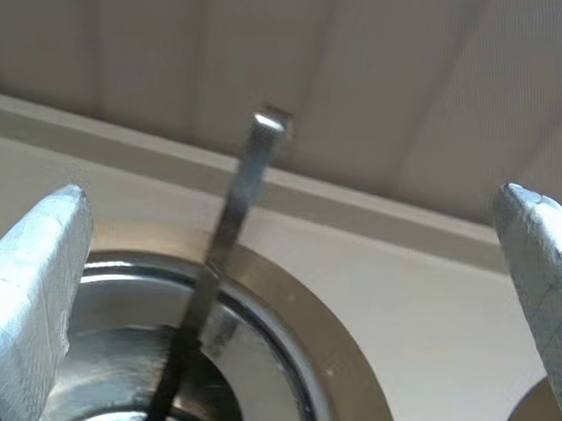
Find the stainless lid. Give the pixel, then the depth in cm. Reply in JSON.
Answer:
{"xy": [262, 338], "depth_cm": 31.8}

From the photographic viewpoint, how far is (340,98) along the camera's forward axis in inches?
13.77

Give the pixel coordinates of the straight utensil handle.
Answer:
(246,175)

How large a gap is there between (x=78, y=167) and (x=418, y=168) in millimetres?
252

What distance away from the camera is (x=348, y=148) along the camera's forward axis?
14.80 inches

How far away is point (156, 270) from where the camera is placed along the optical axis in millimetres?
333

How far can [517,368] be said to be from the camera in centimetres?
34.1

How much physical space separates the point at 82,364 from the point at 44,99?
216 millimetres

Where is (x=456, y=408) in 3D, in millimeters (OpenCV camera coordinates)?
(104, 118, 313)

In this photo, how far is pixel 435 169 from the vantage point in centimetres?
37.4

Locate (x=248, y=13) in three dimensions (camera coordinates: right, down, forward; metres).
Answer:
(-0.020, -0.119, 0.321)

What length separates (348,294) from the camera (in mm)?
359

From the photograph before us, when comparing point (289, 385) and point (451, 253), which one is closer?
point (289, 385)

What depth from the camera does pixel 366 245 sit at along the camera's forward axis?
15.50 inches

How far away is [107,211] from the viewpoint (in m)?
0.37

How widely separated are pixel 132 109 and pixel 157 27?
0.235 feet

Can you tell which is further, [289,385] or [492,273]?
[492,273]

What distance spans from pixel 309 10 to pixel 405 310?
202 mm
